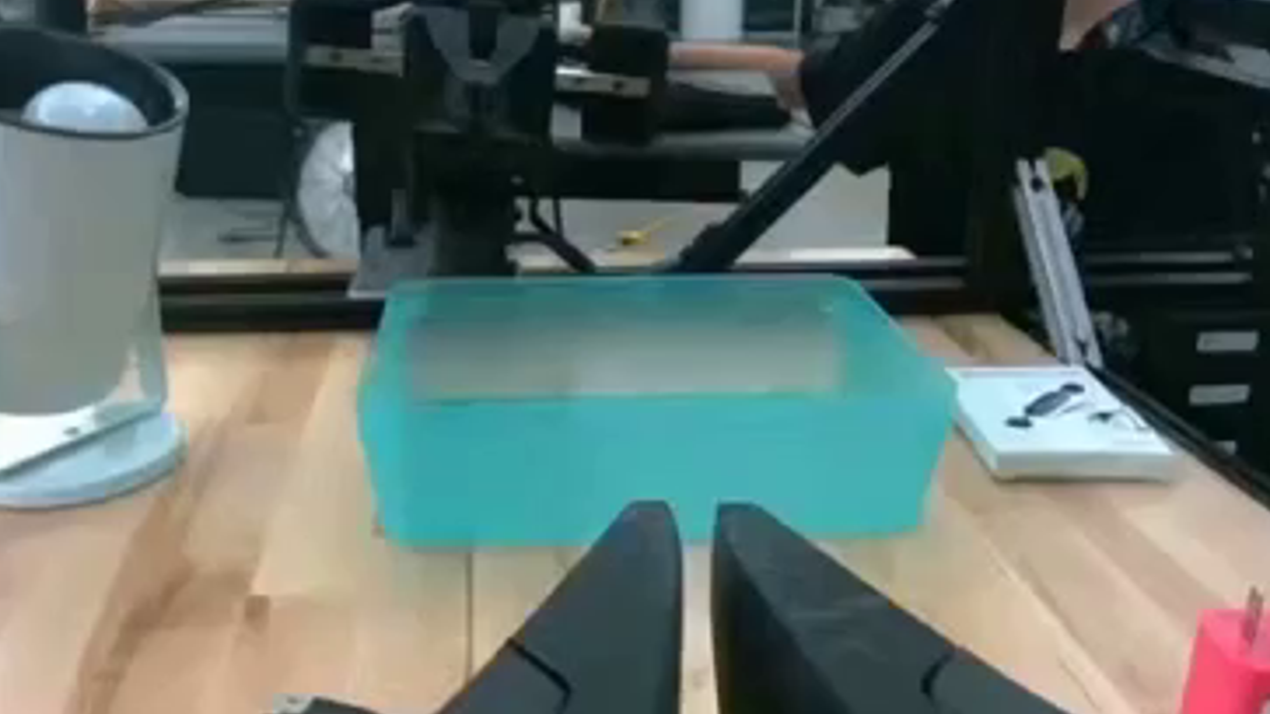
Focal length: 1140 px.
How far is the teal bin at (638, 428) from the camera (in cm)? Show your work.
True span ≈ 30.2 cm
Edges: (361, 414), (949, 400)
Span in the image = √((949 − 361)² + (414 − 400)²) = 588 px
Depth = focal length × true span / span in the image = 1140 × 30.2 / 588 = 58.6 cm
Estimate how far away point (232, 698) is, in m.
0.491
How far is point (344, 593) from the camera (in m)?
0.574
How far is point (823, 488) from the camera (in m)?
0.616
